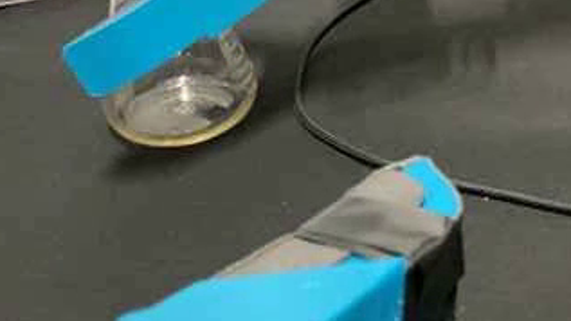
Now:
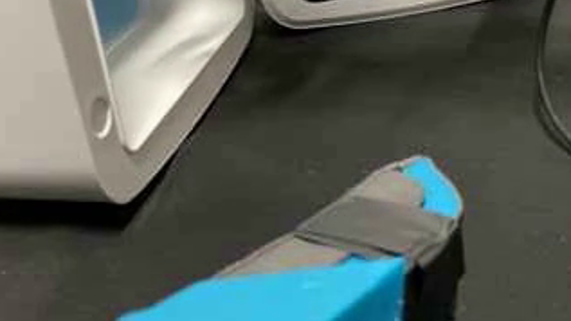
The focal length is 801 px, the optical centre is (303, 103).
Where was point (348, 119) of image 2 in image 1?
[9, 92]
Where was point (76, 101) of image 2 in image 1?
out of view
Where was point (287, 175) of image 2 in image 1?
out of view
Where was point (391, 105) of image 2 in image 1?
[56, 74]
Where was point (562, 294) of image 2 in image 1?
[170, 222]
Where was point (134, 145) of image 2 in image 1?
out of view
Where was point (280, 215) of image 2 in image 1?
out of view
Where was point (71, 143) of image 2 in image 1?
out of view
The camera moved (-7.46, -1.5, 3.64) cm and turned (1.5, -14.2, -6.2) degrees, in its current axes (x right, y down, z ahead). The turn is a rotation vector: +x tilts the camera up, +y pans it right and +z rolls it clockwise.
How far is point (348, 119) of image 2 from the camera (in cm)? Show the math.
In image 1: (9, 92)
Lens distortion: small
Corrected for the turn = (9, 92) rotated by (-1.5, 14.2, 6.2) degrees = (221, 94)
Parallax in x = 221 - 348 = -127 px
Pixels from centre = 221 - 303 = -82 px
Depth = (focal length · move right - pixels from centre · move ahead) / parallax = (801 · (-7.46) - (-82) · 3.64) / (-127) = (-5975.46 - (-298.48)) / (-127) = -5676.98 / (-127) = 44.7 cm
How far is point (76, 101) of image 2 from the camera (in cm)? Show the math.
In image 1: out of view, so can't triangulate
Estimated depth ≈ 33.9 cm
